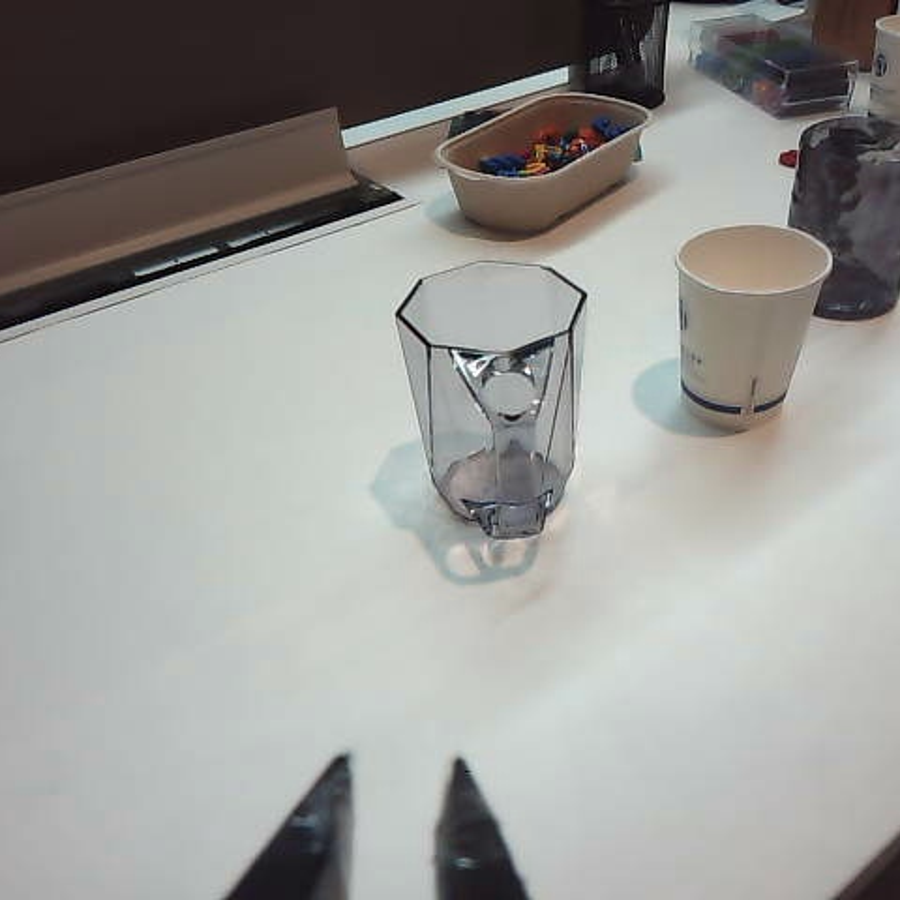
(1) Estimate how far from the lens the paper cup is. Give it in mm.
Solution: About 396 millimetres from the camera.
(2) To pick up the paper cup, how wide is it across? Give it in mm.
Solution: Something like 59 millimetres.
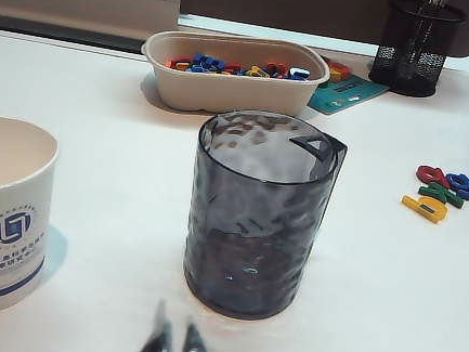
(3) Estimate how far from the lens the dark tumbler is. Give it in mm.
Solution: About 240 millimetres from the camera.
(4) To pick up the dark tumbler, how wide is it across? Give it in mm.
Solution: Something like 71 millimetres.
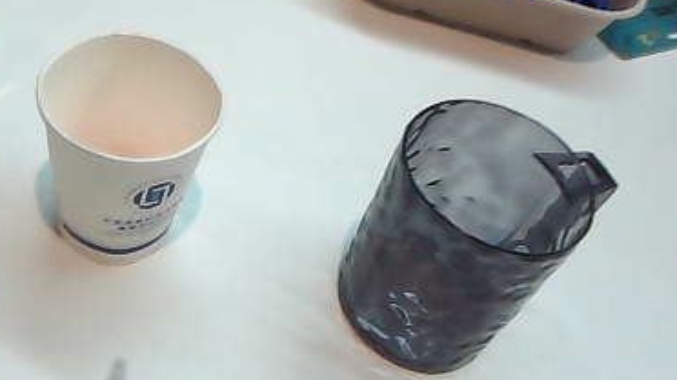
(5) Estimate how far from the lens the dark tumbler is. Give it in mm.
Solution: About 298 millimetres from the camera.
